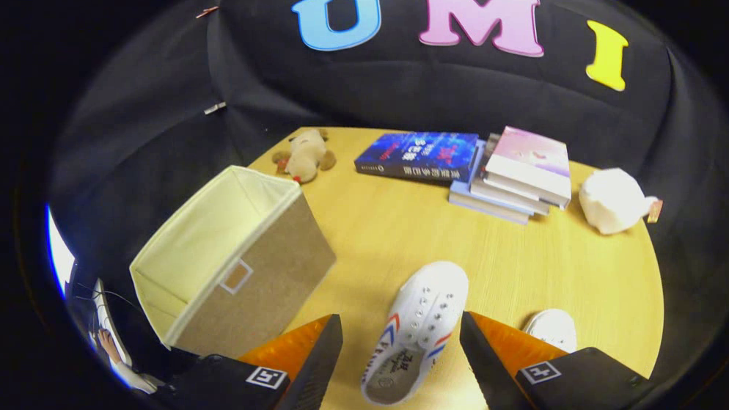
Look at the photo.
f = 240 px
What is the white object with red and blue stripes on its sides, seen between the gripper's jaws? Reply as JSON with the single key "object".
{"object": "shoe"}
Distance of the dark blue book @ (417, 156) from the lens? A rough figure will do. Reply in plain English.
The depth of the dark blue book @ (417, 156) is 19 in.
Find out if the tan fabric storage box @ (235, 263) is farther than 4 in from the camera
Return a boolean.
true
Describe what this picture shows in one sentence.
A gripper with orange and black jaws reaches over a light wooden table holding white shoes, a tan open box, some books, a brown plush toy and a soft-looking white object, with colourful letters on a black cloth behind.
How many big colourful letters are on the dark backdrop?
Three letters
